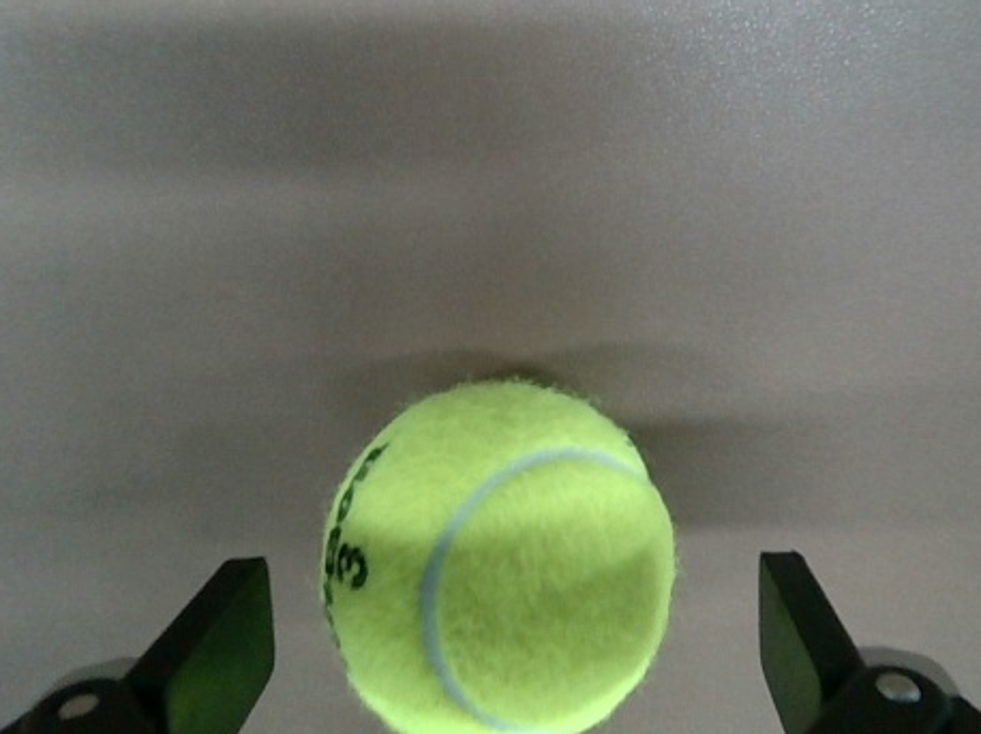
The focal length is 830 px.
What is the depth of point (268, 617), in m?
0.149
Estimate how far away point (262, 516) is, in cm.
19.3
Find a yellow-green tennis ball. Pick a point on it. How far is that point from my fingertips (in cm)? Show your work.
Where the fingertips would meet: at (515, 570), depth ≈ 16.4 cm
Yellow-green tennis ball: at (502, 542), depth ≈ 13.8 cm
Ahead = object depth - fingertip depth = 13.8 - 16.4 = -2.6 cm
Right of the fingertips ≈ -0.1 cm
Down from the fingertips ≈ -1.4 cm
Distance = √(ahead² + right² + down²) = √((-2.6)² + (-0.1)² + (-1.4)²) = 3.0 cm
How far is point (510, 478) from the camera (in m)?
0.143
